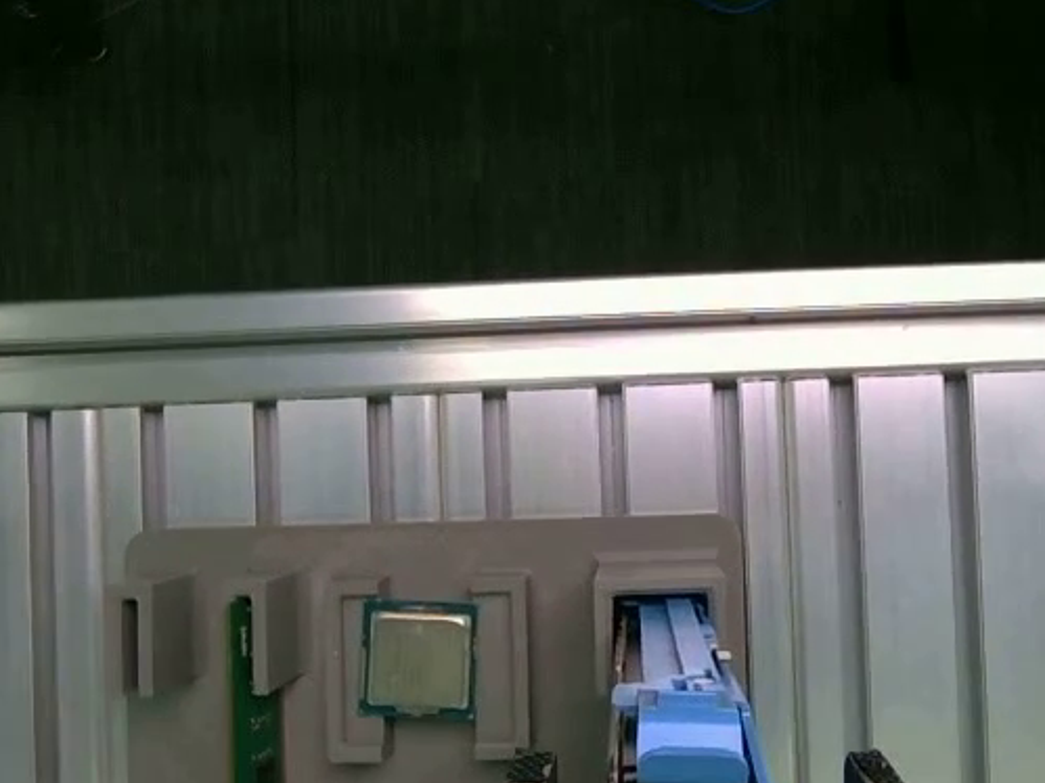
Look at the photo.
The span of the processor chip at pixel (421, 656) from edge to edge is 35 mm.
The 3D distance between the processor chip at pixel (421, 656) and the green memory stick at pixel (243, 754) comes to 59 mm.
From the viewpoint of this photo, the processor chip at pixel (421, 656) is 259 mm away.
